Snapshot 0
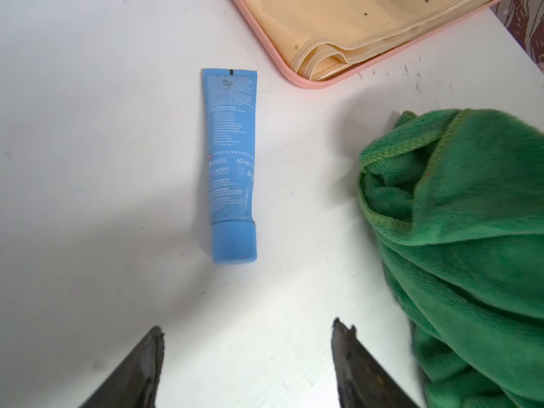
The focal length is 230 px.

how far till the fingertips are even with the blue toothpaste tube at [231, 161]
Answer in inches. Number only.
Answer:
3.5
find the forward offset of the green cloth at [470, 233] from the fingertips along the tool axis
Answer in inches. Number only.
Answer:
1.3
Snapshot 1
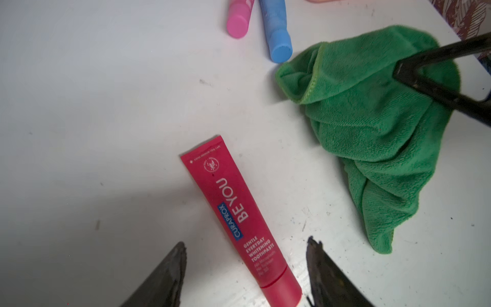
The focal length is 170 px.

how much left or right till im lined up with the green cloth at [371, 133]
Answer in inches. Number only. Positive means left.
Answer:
-4.3
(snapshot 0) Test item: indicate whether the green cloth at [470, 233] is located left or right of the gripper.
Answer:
right
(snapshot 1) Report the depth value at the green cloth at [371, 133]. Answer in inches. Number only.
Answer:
5.9
